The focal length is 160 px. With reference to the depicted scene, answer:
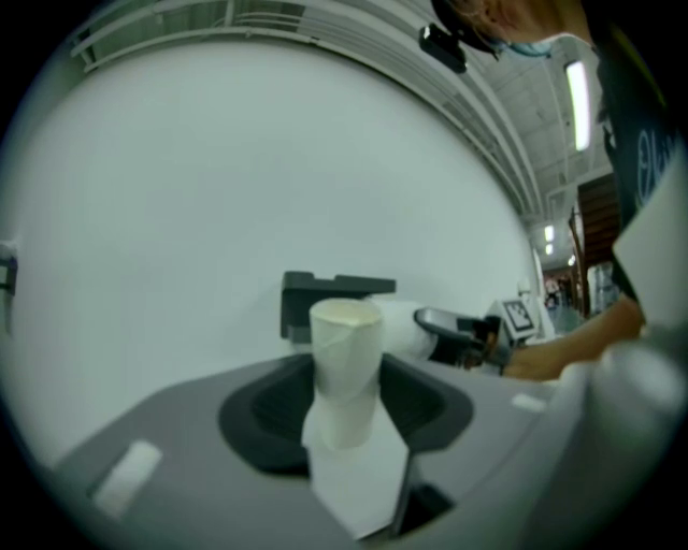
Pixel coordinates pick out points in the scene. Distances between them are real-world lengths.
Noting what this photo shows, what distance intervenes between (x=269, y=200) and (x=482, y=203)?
1.192 meters

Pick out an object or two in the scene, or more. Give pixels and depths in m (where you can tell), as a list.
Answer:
- holder (323,297)
- tube (347,371)
- new roll (404,322): 0.189 m

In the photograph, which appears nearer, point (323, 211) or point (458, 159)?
point (323, 211)

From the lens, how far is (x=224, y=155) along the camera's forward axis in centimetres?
24.5

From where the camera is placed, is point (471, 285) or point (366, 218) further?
point (471, 285)

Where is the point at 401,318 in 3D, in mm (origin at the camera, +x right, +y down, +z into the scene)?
(70, 55, 192)

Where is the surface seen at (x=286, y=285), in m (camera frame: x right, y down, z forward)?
(-0.067, 0.012, 0.179)

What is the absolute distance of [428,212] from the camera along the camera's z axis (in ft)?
1.591

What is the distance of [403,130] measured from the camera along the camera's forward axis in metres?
0.556

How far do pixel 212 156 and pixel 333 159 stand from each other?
0.279m

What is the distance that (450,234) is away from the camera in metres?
0.525

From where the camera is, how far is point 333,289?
7.79 inches

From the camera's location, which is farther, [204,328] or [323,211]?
[323,211]

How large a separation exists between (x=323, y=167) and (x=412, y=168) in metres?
0.362

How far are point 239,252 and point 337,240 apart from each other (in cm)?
18.3

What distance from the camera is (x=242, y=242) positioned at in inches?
9.70

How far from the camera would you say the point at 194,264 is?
0.207 meters

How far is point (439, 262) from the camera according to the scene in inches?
18.15
